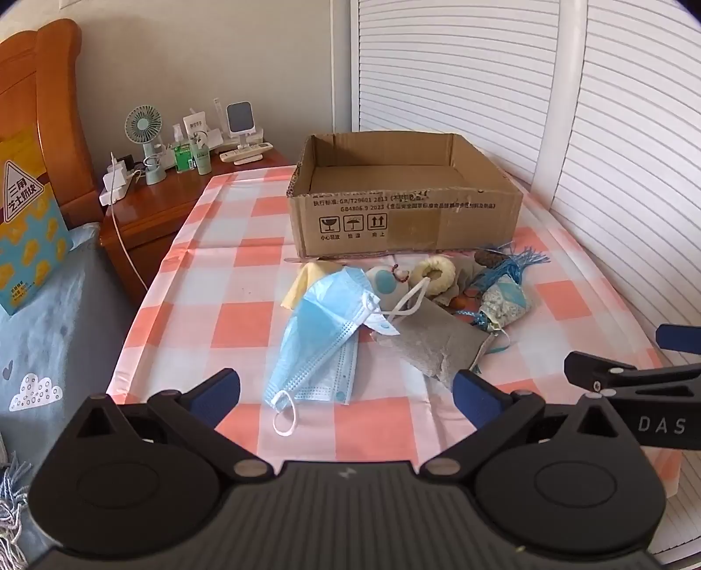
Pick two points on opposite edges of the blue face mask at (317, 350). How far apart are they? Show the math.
Actual size: about 6.7 cm
Opposite edges: (286, 327), (353, 376)
Size in the image = sqrt((353 - 286)^2 + (376 - 327)^2) = 83 px
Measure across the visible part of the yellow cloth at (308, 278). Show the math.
Actual size: about 6.0 cm
Opposite edges: (282, 301), (329, 261)
Size in the image = sqrt((329 - 282)^2 + (301 - 261)^2) = 62 px
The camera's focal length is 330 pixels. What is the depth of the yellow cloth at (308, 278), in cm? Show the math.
Distance from the camera = focal length * actual size / size in the image = 330 * 6.0 / 62 = 31.9 cm
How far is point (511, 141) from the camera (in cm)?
54.2
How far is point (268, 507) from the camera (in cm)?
4.7
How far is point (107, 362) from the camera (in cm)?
47.9
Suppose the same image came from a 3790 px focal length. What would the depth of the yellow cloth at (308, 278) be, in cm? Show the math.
Distance from the camera = focal length * actual size / size in the image = 3790 * 6.0 / 62 = 366.8 cm
